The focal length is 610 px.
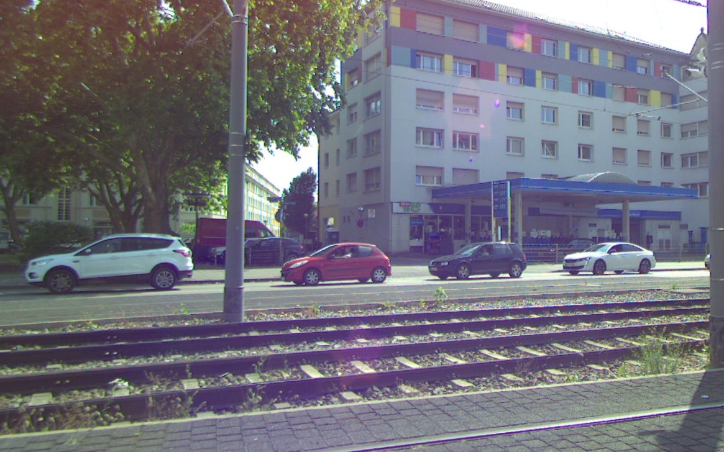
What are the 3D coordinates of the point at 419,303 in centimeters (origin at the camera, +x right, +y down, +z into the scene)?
(131, 166, 1362)

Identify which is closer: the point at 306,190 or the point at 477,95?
the point at 477,95

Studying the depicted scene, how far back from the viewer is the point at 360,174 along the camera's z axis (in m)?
49.2

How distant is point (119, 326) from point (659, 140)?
2243 inches

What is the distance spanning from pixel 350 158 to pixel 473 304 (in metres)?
40.0

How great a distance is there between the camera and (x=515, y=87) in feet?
162

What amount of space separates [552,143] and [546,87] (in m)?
4.57

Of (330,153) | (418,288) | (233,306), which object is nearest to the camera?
(233,306)

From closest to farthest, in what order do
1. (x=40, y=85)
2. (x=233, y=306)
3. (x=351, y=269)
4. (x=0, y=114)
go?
(x=233, y=306), (x=351, y=269), (x=0, y=114), (x=40, y=85)

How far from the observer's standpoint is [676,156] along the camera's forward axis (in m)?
56.8

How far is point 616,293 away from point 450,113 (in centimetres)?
3267

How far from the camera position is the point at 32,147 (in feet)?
139

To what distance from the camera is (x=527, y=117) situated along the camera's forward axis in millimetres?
49688

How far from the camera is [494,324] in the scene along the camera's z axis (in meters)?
10.6

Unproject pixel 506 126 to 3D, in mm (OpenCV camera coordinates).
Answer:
(11852, -7837, 48832)

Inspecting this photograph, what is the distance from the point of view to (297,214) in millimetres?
67987

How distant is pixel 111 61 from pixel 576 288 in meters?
22.1

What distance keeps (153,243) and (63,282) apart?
252cm

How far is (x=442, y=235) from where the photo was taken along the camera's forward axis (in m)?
45.7

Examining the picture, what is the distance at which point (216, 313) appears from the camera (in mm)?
11987

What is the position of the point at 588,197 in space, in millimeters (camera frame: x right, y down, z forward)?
(19697, -2346, 51290)

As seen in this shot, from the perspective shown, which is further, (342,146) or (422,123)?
(342,146)

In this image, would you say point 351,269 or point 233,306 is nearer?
point 233,306
